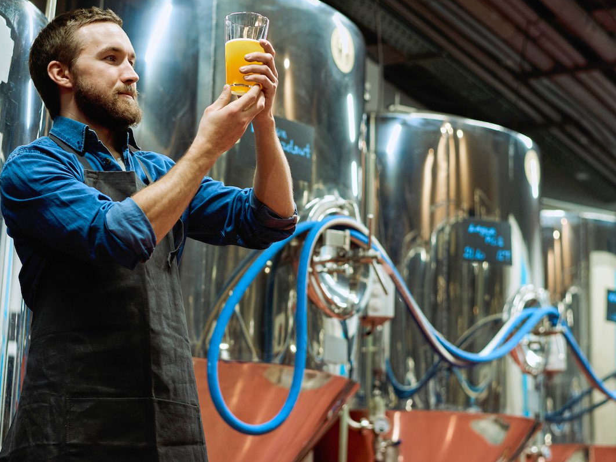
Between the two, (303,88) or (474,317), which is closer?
(303,88)

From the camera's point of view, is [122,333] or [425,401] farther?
[425,401]

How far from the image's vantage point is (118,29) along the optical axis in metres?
2.21

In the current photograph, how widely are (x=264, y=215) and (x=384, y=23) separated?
441cm

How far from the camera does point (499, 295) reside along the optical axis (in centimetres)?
496

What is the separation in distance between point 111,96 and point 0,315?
0.82 metres

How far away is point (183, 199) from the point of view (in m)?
1.89

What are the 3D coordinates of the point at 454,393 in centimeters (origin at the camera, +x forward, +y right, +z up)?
(479, 67, -74)

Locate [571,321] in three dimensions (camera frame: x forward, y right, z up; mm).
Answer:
(6294, 1572, -539)

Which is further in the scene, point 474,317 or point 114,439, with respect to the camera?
point 474,317

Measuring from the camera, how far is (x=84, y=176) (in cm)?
200

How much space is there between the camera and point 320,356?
11.9ft

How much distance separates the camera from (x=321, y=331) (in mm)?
3645

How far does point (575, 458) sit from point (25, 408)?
498 centimetres

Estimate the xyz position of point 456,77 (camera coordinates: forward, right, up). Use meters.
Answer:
(7.36, 1.04, 1.08)

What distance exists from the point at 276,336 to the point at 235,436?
1.15ft

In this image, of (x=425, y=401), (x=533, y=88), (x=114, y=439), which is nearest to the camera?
(x=114, y=439)

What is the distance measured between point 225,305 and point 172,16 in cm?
99

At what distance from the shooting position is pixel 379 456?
4.60 m

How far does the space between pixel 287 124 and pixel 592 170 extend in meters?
6.78

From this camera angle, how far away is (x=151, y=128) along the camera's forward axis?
133 inches

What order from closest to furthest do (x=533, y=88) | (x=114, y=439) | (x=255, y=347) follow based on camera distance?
(x=114, y=439), (x=255, y=347), (x=533, y=88)

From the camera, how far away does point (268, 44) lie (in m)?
2.06
